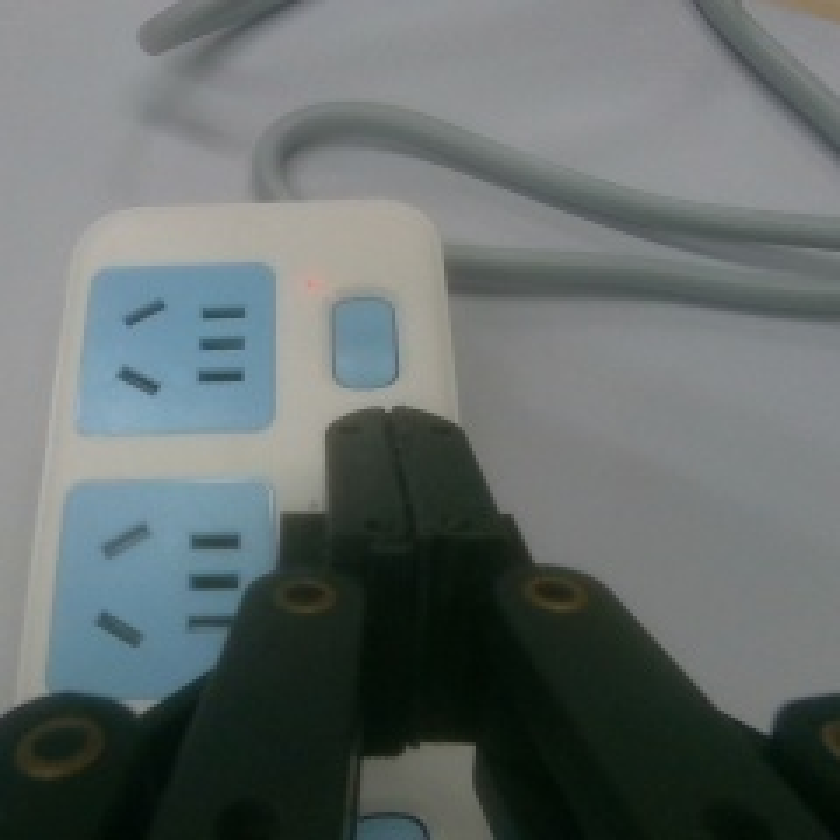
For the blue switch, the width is 11 mm.
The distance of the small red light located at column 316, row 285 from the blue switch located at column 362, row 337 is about 14 mm.
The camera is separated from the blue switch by 135 mm.
